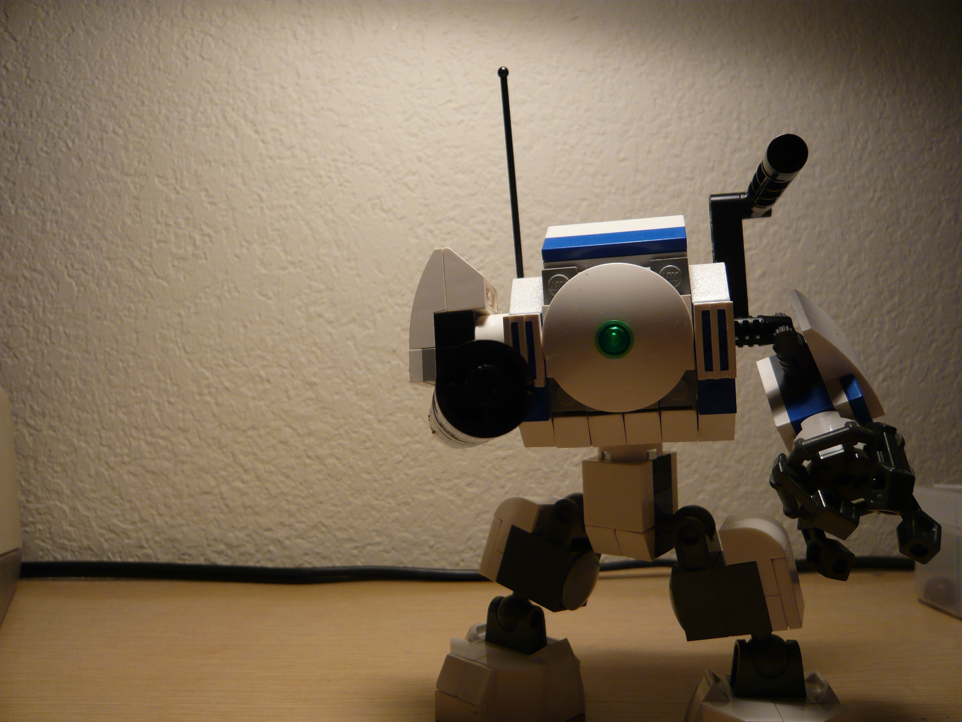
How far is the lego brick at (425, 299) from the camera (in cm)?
19.2
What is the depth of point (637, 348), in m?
0.161
